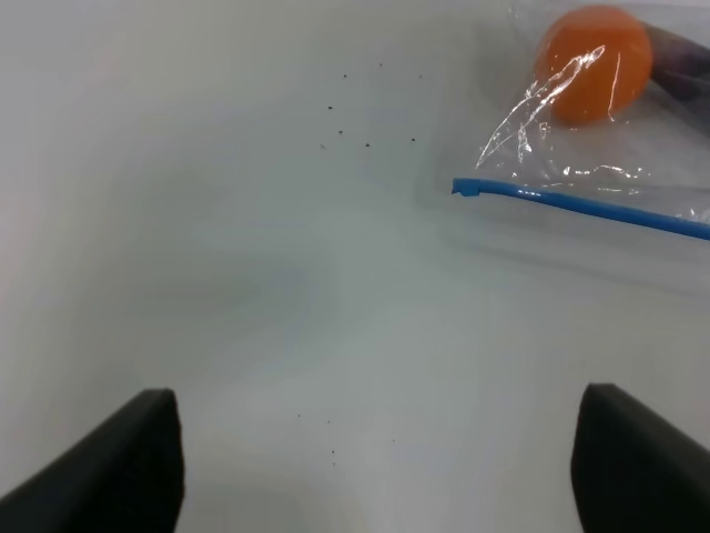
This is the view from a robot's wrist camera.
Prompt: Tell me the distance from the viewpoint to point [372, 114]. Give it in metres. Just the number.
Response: 0.503

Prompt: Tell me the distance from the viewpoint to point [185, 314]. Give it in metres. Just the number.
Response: 0.424

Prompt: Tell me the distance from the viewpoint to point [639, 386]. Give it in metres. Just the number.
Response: 0.386

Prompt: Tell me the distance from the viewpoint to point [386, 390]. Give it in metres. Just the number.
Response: 0.391

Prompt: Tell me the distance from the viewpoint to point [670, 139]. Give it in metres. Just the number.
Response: 0.501

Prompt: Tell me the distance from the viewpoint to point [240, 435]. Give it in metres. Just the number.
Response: 0.378

